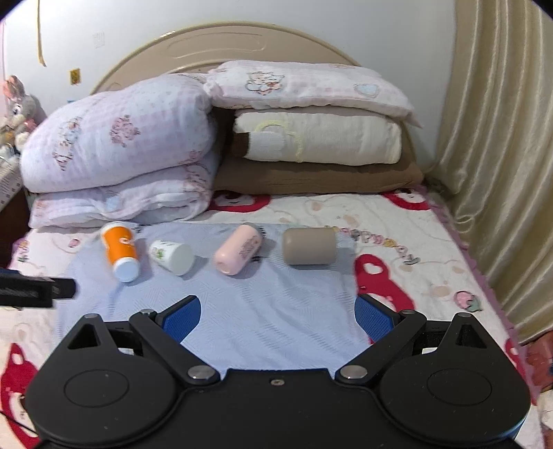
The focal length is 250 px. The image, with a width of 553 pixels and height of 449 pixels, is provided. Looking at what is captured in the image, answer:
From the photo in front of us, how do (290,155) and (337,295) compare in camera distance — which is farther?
(290,155)

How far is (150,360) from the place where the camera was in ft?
0.19

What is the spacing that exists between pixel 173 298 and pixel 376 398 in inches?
19.20

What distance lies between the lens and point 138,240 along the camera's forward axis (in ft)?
1.93

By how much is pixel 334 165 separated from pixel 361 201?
0.13m

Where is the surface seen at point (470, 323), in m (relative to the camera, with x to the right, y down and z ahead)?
(0.072, 0.030, 0.072)

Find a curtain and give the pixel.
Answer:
(501, 155)

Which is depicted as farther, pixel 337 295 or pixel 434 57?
pixel 434 57

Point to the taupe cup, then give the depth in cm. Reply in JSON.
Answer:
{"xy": [309, 246], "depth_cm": 50.2}

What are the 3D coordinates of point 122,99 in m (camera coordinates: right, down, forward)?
(-0.399, -0.366, 0.507)

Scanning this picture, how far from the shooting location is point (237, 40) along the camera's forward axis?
2.547 feet

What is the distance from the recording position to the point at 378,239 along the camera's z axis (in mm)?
636

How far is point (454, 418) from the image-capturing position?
0.109 feet

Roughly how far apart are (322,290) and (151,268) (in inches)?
14.59

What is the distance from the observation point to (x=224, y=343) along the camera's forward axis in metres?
0.41

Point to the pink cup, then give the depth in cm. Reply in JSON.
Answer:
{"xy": [238, 254], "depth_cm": 49.7}

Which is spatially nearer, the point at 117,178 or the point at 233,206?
the point at 117,178

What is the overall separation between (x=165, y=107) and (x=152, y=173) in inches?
7.25

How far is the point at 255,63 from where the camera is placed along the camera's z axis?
0.71 metres

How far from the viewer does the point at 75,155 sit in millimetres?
493
